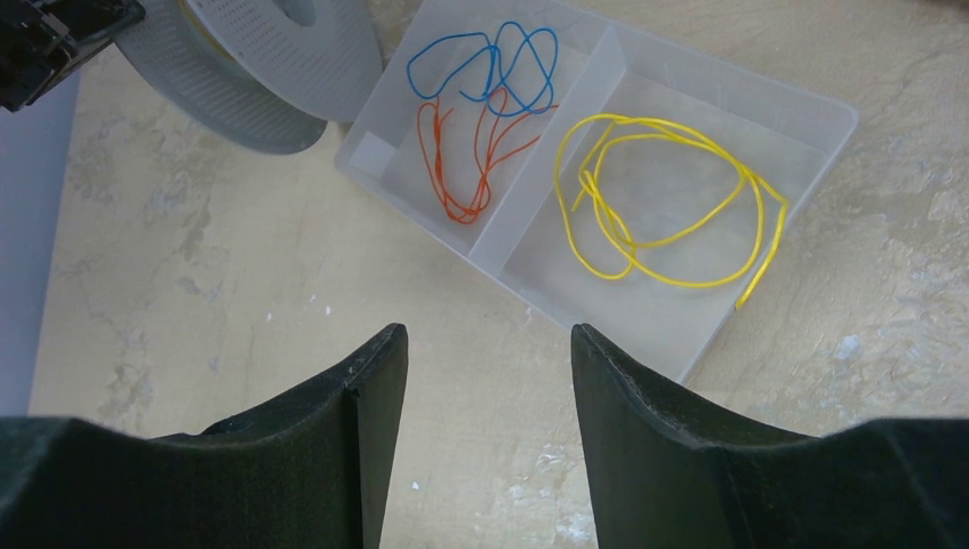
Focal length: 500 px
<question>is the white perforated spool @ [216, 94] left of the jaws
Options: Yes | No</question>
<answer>Yes</answer>
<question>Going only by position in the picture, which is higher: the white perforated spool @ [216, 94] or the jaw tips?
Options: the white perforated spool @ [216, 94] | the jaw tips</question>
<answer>the white perforated spool @ [216, 94]</answer>
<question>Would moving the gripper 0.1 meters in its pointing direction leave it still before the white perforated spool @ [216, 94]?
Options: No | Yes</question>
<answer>Yes</answer>
